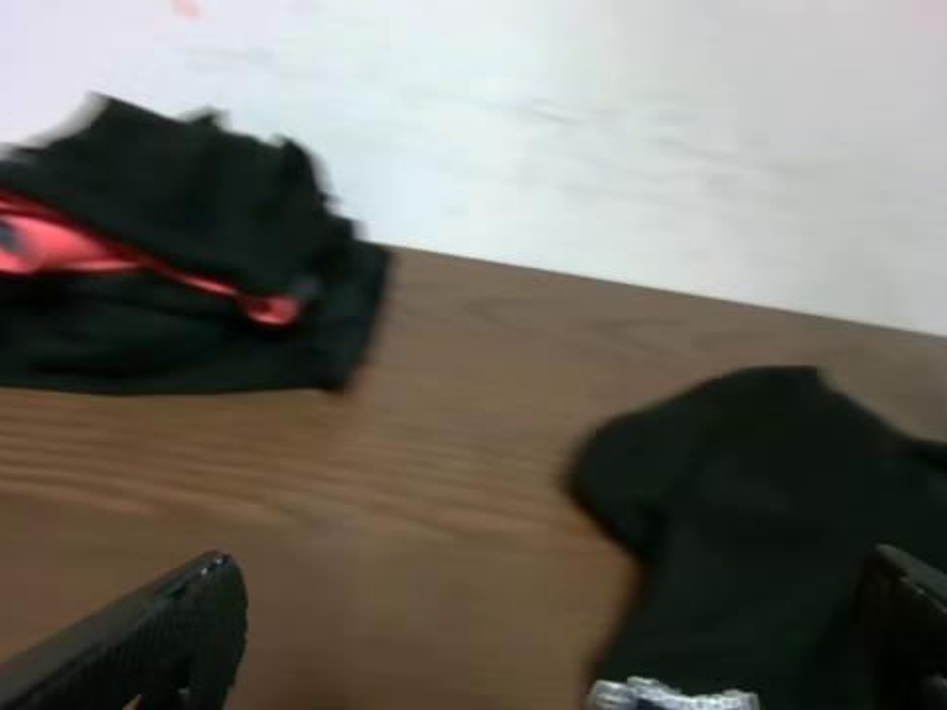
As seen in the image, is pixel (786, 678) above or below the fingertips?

Pixel (786, 678) appears below the fingertips in the image.

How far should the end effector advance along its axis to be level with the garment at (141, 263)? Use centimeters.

25.1 centimetres from the fingertips.

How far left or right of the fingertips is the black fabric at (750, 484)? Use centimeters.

11.3 centimetres right.

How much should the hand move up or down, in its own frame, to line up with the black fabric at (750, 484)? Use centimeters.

It's 13.7 centimetres down.

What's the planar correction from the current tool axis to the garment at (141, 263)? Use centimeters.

It's 20.9 centimetres left and 3.1 centimetres down.

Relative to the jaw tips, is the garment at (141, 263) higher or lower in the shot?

In the shot, the garment at (141, 263) appears higher than the jaw tips.

